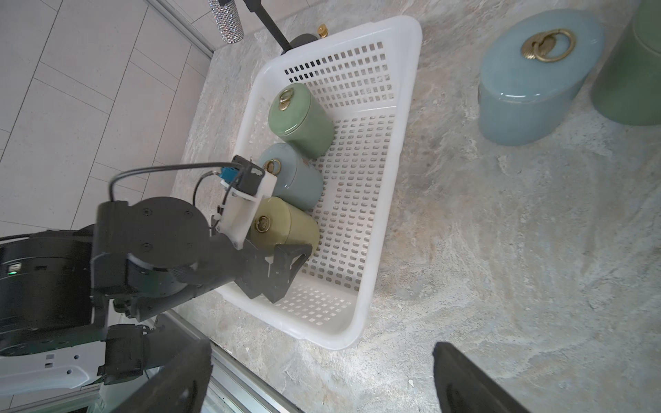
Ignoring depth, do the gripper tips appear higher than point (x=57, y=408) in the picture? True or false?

True.

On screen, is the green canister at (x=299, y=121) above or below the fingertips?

Above.

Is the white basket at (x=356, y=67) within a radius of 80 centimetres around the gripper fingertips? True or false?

True.

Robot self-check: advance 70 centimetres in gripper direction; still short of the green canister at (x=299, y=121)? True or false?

False.

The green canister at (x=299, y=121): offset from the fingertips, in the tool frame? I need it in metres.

Left by 0.035 metres, up by 0.052 metres, forward by 0.298 metres.

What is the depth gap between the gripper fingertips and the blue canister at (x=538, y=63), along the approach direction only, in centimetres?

16.9 centimetres.

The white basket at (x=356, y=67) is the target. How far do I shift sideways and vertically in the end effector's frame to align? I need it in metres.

Right by 0.047 metres, up by 0.117 metres.

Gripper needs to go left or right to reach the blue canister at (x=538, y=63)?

Right.

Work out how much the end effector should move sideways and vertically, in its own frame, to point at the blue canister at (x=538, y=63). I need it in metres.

Right by 0.183 metres, up by 0.108 metres.

